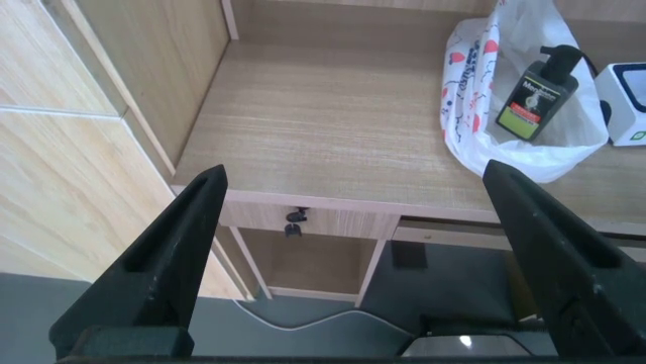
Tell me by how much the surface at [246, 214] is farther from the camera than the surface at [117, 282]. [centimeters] 41.4
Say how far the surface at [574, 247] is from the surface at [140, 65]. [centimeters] 39.3
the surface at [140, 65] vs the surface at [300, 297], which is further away surface at [300, 297]
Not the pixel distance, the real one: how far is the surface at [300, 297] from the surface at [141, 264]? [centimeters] 97.3
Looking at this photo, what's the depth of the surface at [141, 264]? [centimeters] 8.6
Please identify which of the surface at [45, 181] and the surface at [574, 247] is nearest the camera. surface at [574, 247]
